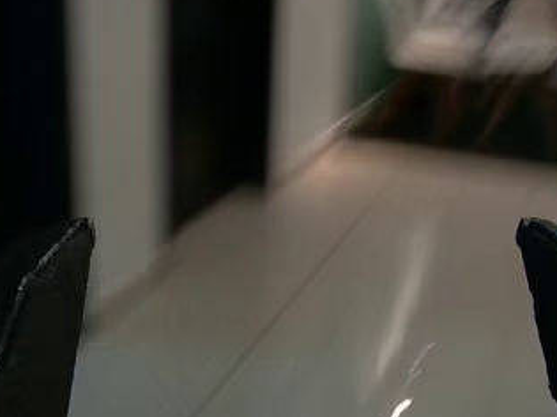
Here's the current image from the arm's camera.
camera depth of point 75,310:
10 centimetres.
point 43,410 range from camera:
9 centimetres.
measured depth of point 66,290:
10 centimetres.
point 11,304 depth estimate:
8 centimetres.
